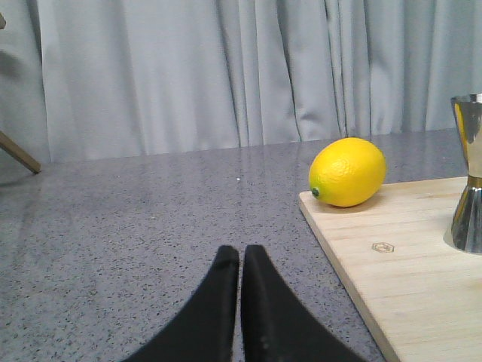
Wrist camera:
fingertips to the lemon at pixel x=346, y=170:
0.261 metres
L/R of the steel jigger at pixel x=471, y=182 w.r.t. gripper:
right
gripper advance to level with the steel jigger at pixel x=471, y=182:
0.164 metres
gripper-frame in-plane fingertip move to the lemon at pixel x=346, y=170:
0.104 metres right, then 0.057 metres down
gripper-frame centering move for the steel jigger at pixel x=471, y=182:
0.178 metres right, then 0.040 metres down
